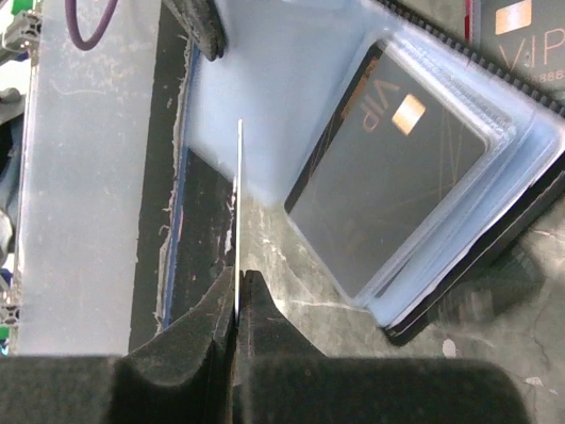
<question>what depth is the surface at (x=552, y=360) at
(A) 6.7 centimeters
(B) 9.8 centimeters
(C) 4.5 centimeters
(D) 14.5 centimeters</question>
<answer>D</answer>
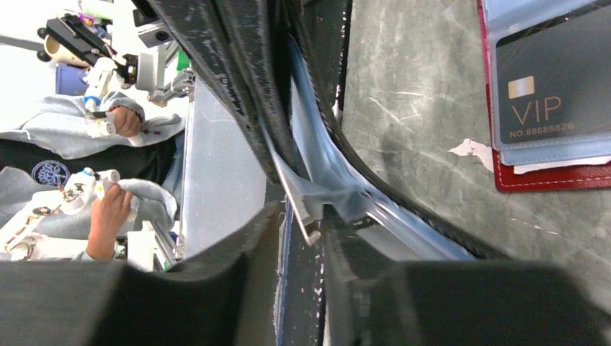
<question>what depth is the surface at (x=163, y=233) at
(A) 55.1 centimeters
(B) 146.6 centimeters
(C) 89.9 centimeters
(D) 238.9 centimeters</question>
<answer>C</answer>
